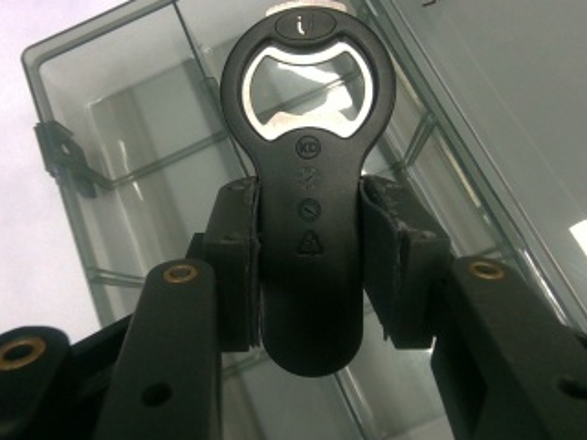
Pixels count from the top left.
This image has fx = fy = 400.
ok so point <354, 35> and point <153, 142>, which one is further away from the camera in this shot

point <153, 142>

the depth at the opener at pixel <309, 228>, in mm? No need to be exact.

89

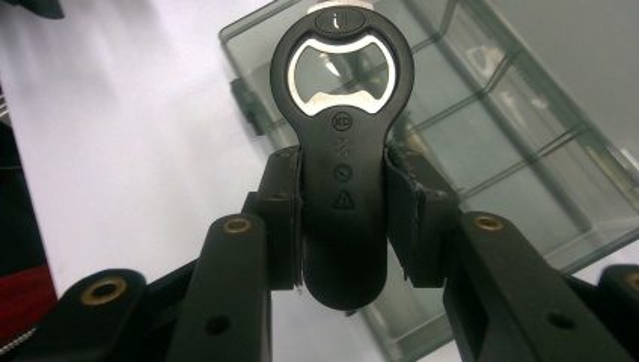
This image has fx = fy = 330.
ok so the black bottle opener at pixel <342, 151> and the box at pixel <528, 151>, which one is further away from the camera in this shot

box

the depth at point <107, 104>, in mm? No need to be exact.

241

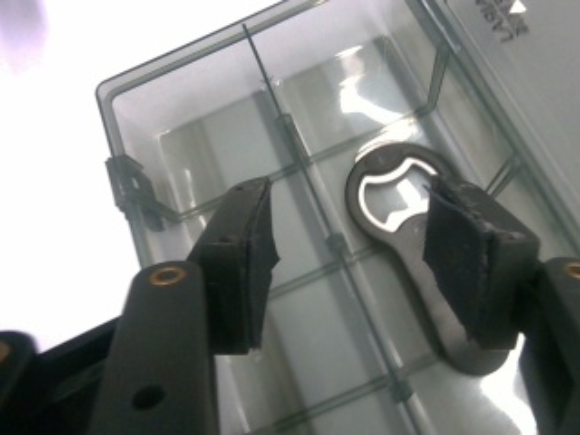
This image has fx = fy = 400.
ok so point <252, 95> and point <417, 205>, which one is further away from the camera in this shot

point <252, 95>

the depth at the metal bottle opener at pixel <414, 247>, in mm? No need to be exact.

153

